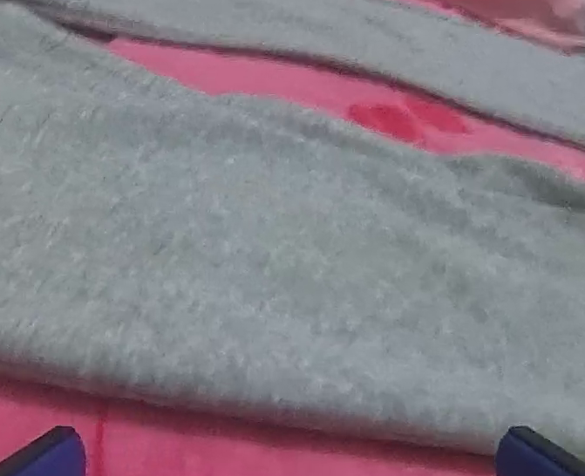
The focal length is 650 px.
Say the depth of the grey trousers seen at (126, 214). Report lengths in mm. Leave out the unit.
234
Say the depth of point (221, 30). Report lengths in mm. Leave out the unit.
411
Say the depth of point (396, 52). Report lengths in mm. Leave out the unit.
494
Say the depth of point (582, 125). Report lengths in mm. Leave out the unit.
495
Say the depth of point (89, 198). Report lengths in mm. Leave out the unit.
235
